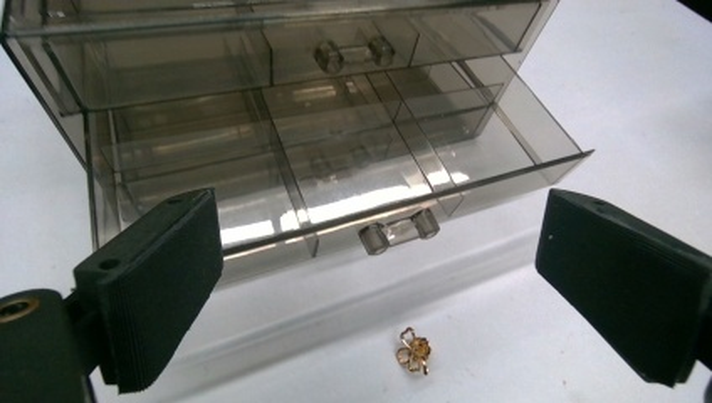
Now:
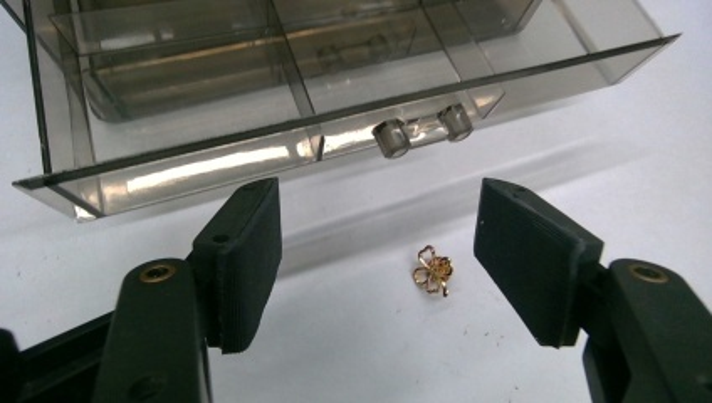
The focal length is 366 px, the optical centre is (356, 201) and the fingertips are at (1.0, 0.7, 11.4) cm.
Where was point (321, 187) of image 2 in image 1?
[314, 276]
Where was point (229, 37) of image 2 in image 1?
[238, 153]
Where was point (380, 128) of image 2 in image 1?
[364, 231]
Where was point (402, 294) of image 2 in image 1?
[387, 374]
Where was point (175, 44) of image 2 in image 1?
[192, 157]
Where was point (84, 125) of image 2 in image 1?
[115, 228]
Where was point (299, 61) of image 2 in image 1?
[294, 167]
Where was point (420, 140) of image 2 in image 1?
[397, 239]
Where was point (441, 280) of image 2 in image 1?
[421, 359]
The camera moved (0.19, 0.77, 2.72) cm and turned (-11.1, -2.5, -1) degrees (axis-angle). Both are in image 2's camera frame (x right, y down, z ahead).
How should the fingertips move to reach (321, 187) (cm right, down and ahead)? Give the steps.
In image 1: (314, 276)
Lens distortion: small, but there's too little parallax to triangulate reliably
Depth ≈ 16.7 cm
Right of the camera = (x - centre x) × depth / focal length = (321 - 356) × 16.7 / 366 = -1.6 cm
Down from the camera = (y - centre y) × depth / focal length = (187 - 201) × 16.7 / 366 = -0.6 cm
Offset = (right, down, depth) - fingertips = (-1.6, -0.6, 16.7) - (1.0, 0.7, 11.4) = (-2.6, -1.3, 5.3) cm
Is that point where the fingertips would close? no
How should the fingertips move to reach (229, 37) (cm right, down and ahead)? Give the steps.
In image 1: (238, 153)
Lens distortion: small
Without the rotation = (238, 153) rotated by (11.1, 2.5, 1) degrees = (252, 77)
Disparity in y = 77 - 37 = 40 px
Pixels from centre = 77 - 201 = -124 px
Depth = (focal length × move down - pixels from centre × move ahead) / disparity = (366 × 0.77 - (-124) × 2.72) / 40 = (281.82 - (-337.28)) / 40 = 619.1 / 40 = 15.5 cm
Right of the camera = (x - centre x) × depth / focal length = (229 - 356) × 15.5 / 366 = -5.4 cm
Down from the camera = (y - centre y) × depth / focal length = (37 - 201) × 15.5 / 366 = -6.9 cm
Offset = (right, down, depth) - fingertips = (-5.4, -6.9, 15.5) - (1.0, 0.7, 11.4) = (-6.4, -7.6, 4.1) cm
Is that point where the fingertips would close? no
